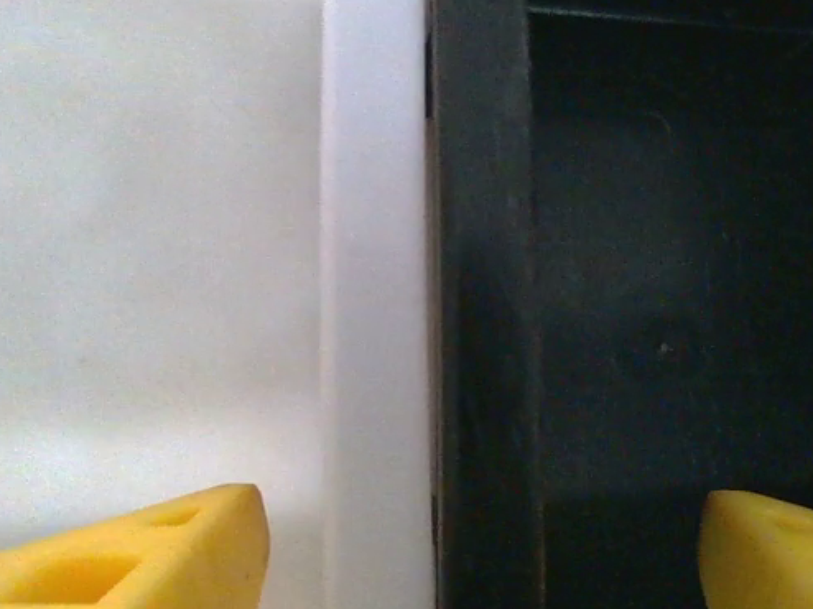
For the jaws to point directly at the black bin near column 481, row 297, the camera frame direction is up.
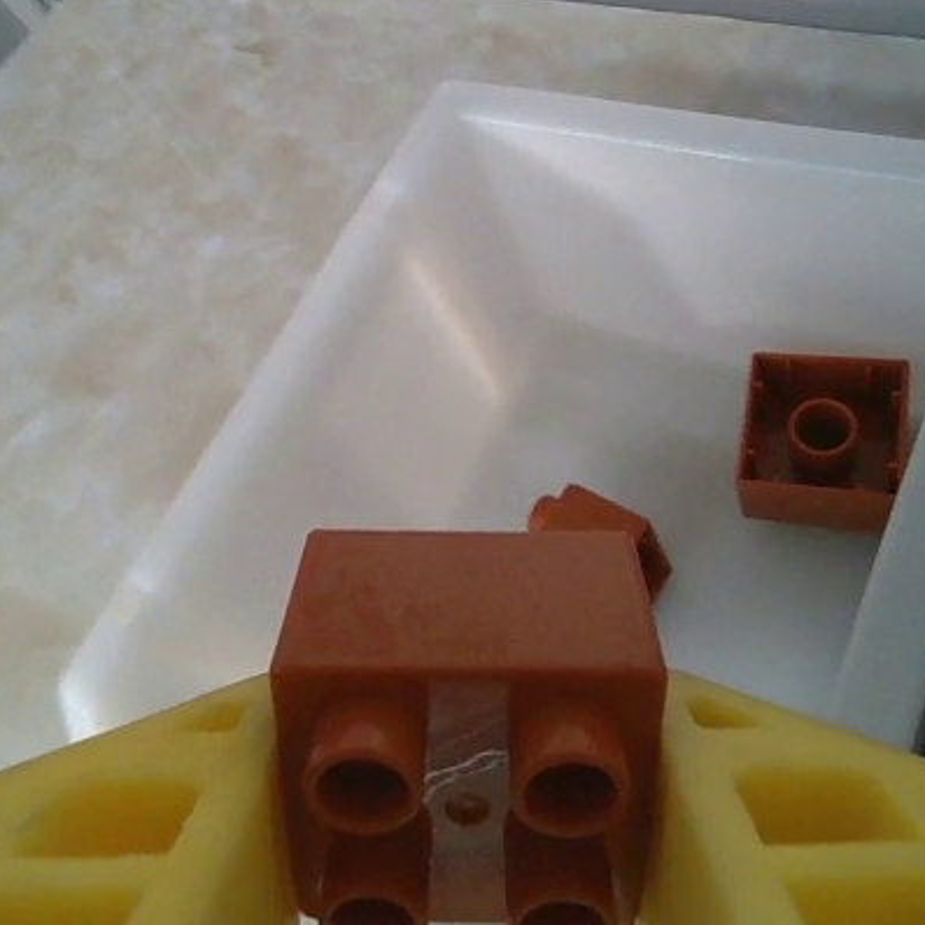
For the jaws to point directly at the orange-brown brick near column 467, row 646, the camera frame direction is up.
